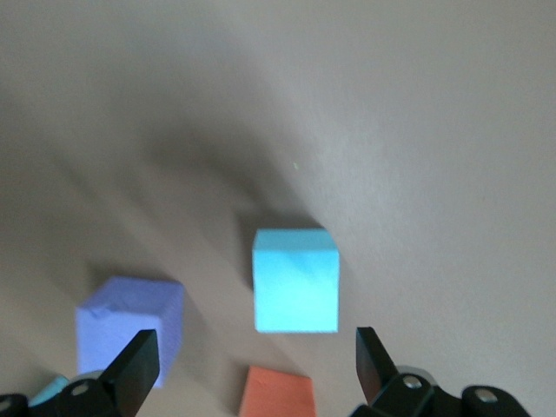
The estimated depth of the spot at pixel (x=312, y=360) from the camera is 31 cm.
The photo places the spot at pixel (x=149, y=83) at a depth of 26 cm.
Depth-wise, of the spot at pixel (x=153, y=80) and the spot at pixel (x=520, y=329), the nearer is the spot at pixel (x=153, y=80).
In this photo, of the spot at pixel (x=458, y=79) and the spot at pixel (x=74, y=372), the one closer to the camera is the spot at pixel (x=458, y=79).
The spot at pixel (x=290, y=117) sits 27 cm from the camera.
